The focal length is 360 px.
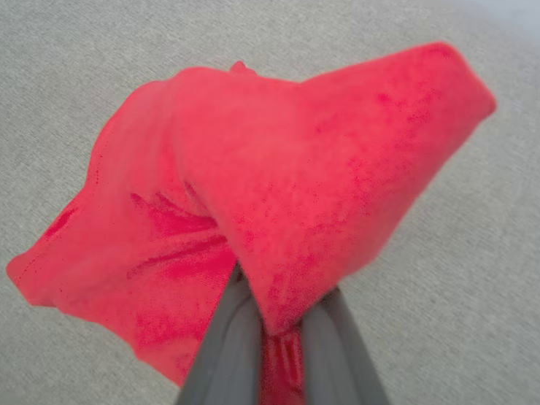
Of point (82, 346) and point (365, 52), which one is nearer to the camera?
point (82, 346)

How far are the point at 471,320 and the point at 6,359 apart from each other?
0.298 m

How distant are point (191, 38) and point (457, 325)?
29.0cm

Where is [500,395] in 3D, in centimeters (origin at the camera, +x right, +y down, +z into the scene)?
(14.0, 11.7, 20.8)

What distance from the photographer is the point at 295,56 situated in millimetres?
291

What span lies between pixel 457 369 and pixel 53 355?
25.2cm

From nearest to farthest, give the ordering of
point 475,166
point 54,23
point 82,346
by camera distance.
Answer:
point 82,346
point 475,166
point 54,23

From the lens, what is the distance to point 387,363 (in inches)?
8.40

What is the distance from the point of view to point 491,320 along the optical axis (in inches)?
8.74

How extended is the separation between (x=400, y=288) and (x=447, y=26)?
0.250m

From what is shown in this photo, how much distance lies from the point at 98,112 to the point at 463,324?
0.960ft

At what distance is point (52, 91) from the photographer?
0.275 m

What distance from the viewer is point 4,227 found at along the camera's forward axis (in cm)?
24.4

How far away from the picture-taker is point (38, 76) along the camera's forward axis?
28.0cm

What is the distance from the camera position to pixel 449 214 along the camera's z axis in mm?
245

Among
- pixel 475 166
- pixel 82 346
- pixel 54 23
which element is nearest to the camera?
pixel 82 346

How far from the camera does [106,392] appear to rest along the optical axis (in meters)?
0.215

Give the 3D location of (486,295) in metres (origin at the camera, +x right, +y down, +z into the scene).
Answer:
(0.141, 0.061, 0.227)

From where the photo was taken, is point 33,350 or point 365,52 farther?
point 365,52

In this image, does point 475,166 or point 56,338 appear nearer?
point 56,338

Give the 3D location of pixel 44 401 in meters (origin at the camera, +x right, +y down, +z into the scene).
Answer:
(-0.141, 0.124, 0.218)

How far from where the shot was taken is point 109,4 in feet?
1.012

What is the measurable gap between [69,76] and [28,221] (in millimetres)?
117
